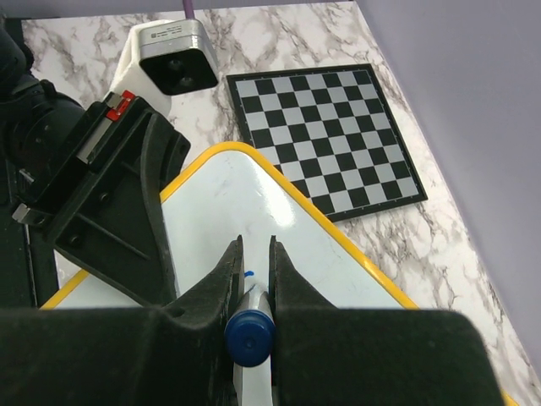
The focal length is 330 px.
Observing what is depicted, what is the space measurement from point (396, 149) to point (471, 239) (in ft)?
0.76

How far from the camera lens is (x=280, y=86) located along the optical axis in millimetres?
637

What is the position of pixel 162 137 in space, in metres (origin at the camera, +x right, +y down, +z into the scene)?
(-0.069, -0.042, 0.207)

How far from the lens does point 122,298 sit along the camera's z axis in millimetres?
203

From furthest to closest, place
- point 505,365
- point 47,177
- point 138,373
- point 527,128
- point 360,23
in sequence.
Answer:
point 360,23
point 505,365
point 527,128
point 47,177
point 138,373

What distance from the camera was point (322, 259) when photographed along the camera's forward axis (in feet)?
0.66

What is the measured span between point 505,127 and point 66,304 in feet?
2.12

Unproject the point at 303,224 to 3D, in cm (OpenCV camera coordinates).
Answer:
(1.9, 1.2, 20.2)

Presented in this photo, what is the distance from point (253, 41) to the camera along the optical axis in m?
0.69

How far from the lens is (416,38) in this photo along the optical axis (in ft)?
2.20

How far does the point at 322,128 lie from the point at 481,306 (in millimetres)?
439

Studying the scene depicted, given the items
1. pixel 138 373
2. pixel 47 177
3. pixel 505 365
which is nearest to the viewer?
pixel 138 373

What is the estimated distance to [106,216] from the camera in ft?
0.66

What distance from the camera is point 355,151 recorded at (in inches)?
24.65

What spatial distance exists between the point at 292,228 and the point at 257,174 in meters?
0.04

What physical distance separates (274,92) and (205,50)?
0.44 meters

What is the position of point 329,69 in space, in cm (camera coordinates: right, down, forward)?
(11.6, -27.7, 68.0)

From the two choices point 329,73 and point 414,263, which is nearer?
point 414,263

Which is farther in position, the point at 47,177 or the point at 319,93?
the point at 319,93

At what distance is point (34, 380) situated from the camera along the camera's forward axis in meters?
0.03

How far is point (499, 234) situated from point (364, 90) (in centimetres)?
37.4

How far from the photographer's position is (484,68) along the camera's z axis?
0.56 m

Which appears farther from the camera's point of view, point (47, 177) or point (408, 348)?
point (47, 177)
